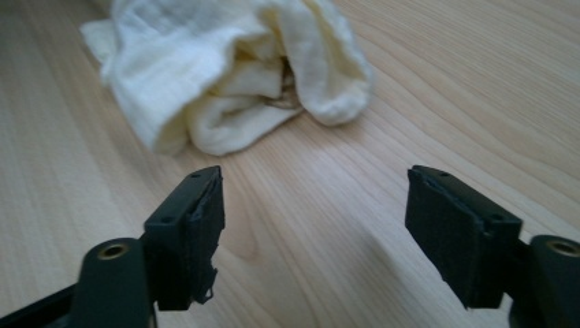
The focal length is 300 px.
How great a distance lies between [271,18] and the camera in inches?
5.02

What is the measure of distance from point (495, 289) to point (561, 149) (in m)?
0.113

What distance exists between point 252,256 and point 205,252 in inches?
1.88

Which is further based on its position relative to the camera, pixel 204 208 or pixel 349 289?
pixel 349 289

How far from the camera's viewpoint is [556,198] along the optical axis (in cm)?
12.5

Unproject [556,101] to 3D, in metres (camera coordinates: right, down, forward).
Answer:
(0.137, -0.032, 0.152)

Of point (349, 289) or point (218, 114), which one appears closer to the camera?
point (349, 289)

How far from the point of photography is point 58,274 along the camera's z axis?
12.0cm

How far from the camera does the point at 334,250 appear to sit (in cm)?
11.9

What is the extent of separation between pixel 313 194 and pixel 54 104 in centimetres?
15.8

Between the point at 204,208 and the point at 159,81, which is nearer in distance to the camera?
the point at 204,208

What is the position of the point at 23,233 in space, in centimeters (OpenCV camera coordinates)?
(-11.7, 3.1, 13.0)

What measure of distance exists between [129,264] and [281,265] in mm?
69

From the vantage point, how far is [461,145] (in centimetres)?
14.1

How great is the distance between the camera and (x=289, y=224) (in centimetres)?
12.6

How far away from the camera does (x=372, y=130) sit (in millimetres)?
148

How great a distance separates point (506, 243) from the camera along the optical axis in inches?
2.47
